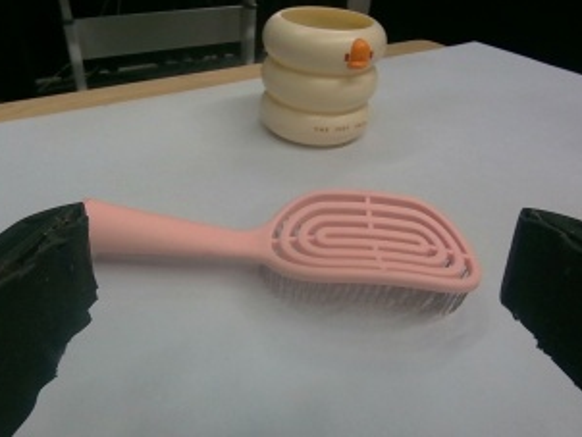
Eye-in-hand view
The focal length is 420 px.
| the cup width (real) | 9.6cm |
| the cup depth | 31.6cm |
